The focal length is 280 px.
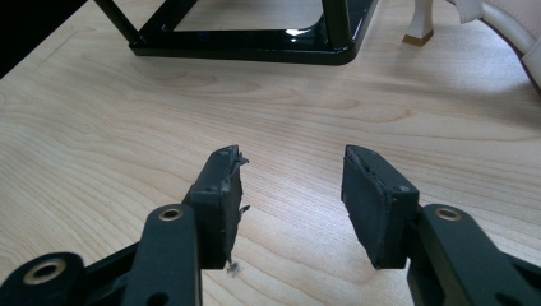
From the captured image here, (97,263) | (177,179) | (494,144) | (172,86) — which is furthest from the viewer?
(172,86)

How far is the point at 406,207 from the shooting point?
0.071 m

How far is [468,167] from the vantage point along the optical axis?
147mm

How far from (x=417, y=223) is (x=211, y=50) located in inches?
9.84

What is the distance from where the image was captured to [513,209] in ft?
0.429

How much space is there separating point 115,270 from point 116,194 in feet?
0.594

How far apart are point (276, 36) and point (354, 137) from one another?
0.122 metres

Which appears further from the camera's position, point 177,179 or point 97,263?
point 177,179

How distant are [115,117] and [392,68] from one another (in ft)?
0.850

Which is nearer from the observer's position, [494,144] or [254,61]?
[494,144]

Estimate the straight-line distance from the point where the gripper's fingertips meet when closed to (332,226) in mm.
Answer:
60

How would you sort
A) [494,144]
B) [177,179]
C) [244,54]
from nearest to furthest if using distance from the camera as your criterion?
[494,144], [177,179], [244,54]

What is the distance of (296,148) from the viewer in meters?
0.189

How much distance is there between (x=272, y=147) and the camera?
0.643 ft

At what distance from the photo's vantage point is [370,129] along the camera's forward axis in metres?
0.178

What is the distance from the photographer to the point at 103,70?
343 mm

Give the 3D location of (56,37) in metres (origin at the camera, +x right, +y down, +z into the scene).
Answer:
(-0.357, -0.193, 0.461)

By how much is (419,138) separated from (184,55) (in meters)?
0.240

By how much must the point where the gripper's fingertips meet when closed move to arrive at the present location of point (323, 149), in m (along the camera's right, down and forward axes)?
(0.026, -0.008, 0.069)

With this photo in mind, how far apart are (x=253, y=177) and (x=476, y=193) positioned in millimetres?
126

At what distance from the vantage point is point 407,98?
181 millimetres

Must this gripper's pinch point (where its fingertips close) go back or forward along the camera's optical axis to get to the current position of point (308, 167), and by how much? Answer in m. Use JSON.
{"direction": "forward", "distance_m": 0.066}

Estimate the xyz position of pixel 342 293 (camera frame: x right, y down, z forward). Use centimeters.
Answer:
(3.6, 6.9, 13.5)

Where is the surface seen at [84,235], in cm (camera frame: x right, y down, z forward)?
(-14.2, 6.3, 21.1)

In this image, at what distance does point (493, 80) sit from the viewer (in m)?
0.168

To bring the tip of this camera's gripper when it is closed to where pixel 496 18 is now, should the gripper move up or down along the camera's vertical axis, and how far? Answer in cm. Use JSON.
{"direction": "up", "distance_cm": 7.2}
